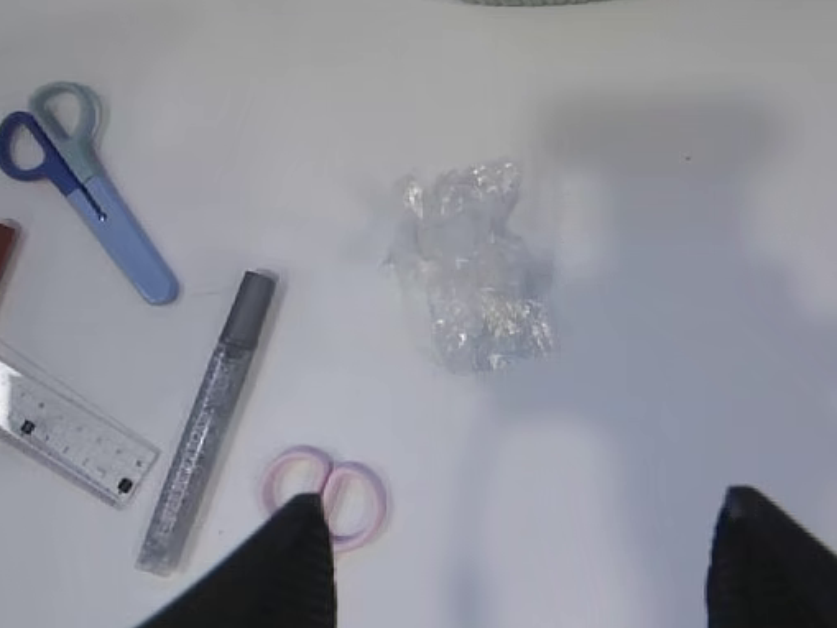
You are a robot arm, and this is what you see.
State the distance between the gripper fingertips and the crumpled plastic sheet at pixel (469, 268). A rough figure will do. Reply in plain English.
The separation between the fingertips and the crumpled plastic sheet at pixel (469, 268) measures 23 cm.

